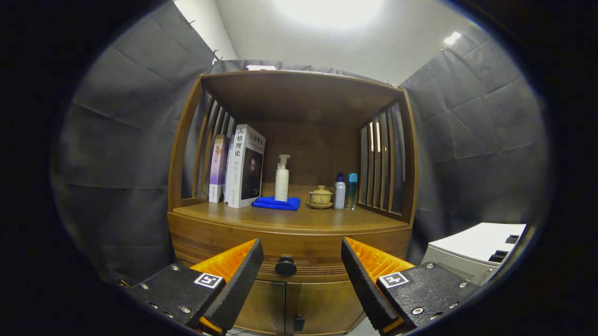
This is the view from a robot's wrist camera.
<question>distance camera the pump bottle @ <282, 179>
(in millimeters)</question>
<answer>Somewhere near 547 mm.</answer>
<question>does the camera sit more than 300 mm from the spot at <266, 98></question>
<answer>Yes</answer>
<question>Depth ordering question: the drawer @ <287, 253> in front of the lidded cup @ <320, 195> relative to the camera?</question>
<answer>Yes</answer>
